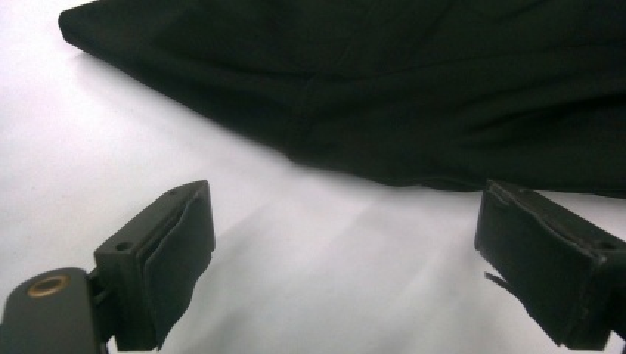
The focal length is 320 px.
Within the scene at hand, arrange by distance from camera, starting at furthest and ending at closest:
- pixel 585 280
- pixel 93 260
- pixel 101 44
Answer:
pixel 101 44 → pixel 93 260 → pixel 585 280

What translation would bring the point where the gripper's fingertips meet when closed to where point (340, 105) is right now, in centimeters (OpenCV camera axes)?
(0.1, -3.4, 0.6)

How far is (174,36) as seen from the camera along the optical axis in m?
0.139

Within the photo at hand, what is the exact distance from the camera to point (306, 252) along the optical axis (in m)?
0.114

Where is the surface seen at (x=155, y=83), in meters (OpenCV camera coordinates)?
(-0.066, -0.039, 0.133)

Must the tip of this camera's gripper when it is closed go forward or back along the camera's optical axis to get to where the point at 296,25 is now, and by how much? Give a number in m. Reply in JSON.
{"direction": "forward", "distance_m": 0.043}

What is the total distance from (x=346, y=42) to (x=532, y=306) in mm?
126

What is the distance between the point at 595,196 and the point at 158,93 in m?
0.178

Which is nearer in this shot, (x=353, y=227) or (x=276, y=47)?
(x=353, y=227)

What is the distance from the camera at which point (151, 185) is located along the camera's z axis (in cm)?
12.3

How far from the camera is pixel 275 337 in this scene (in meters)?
0.101

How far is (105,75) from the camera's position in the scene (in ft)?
0.484

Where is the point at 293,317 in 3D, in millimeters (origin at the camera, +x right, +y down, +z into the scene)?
(-7, 46, 104)

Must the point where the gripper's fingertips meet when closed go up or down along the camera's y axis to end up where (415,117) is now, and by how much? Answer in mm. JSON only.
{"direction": "up", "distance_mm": 30}

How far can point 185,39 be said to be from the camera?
0.454 ft

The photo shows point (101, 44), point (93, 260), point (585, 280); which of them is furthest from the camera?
point (101, 44)

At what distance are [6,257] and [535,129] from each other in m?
0.194

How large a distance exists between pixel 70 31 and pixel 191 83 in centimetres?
7.5

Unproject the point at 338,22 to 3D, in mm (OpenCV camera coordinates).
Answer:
(13, -77, 160)

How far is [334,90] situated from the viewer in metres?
0.122

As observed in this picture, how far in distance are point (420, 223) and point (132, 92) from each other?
0.447ft

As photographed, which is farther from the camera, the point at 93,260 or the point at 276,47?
the point at 276,47

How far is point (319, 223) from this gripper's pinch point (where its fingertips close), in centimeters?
1.4

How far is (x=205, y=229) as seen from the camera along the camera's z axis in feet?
0.280

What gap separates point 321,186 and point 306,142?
0.022 m

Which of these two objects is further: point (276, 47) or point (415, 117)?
point (276, 47)

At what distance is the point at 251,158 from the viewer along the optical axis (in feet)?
0.428
